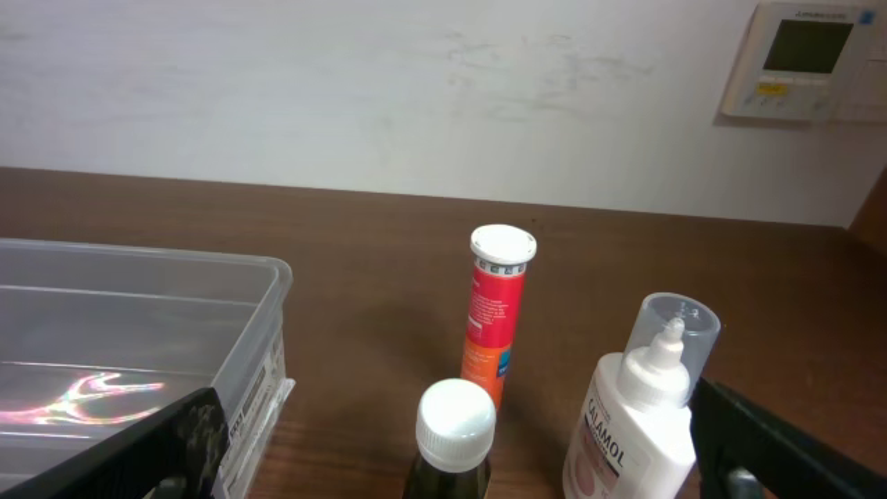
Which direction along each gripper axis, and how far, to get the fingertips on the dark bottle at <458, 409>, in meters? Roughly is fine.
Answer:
0.01 meters to the right, 0.05 meters down, 0.05 meters forward.
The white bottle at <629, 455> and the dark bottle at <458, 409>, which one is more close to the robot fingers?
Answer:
The dark bottle.
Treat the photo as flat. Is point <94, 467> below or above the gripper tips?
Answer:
Below.
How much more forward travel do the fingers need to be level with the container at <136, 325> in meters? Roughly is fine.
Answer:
0.17 meters.
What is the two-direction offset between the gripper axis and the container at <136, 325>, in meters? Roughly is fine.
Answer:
0.20 meters to the left, 0.10 meters down.
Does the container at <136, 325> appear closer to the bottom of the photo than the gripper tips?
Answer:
No.
